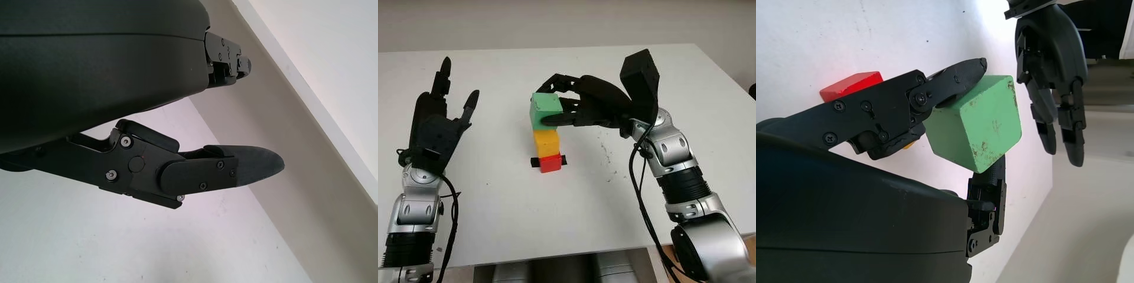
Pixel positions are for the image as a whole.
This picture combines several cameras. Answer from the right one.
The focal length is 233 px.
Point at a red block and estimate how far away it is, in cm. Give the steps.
Pixel: (851, 86)
Opposite edges: (820, 95), (880, 73)
Apparent size = sqrt((880 - 820)^2 + (95 - 73)^2) = 64 px
True size: about 6.3 cm
Depth = focal length * true size / apparent size = 233 * 6.3 / 64 = 22.9 cm
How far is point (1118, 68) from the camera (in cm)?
244.1
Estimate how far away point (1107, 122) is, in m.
1.765
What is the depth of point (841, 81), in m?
0.243
